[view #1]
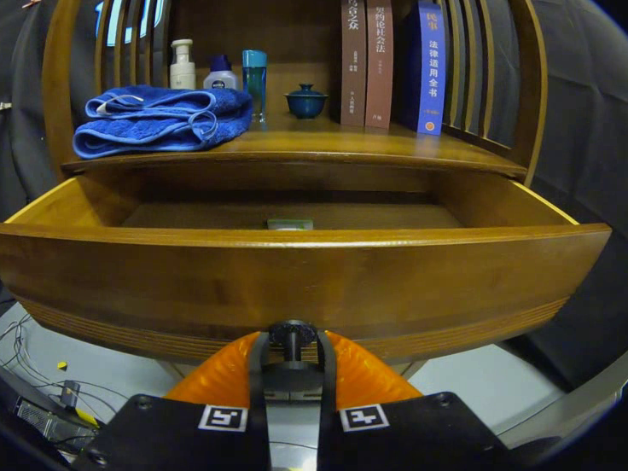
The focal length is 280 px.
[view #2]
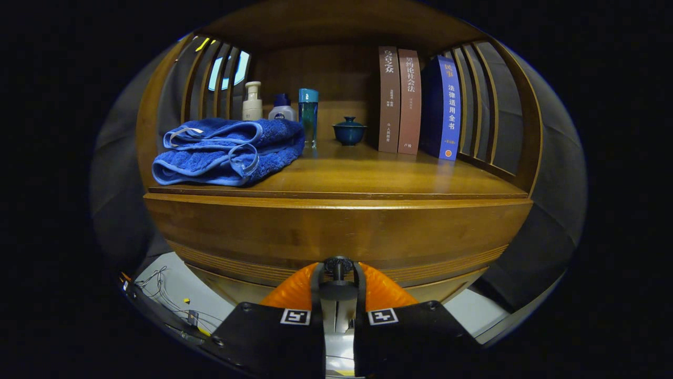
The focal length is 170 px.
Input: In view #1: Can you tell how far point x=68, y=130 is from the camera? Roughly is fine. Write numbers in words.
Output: two hundred three millimetres
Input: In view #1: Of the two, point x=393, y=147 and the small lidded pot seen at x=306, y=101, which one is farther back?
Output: the small lidded pot seen at x=306, y=101
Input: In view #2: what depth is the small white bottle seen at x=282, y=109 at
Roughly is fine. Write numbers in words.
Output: three hundred twelve millimetres
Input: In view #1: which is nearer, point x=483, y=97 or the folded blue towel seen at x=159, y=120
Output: the folded blue towel seen at x=159, y=120
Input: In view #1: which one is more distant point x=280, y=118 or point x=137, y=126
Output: point x=280, y=118
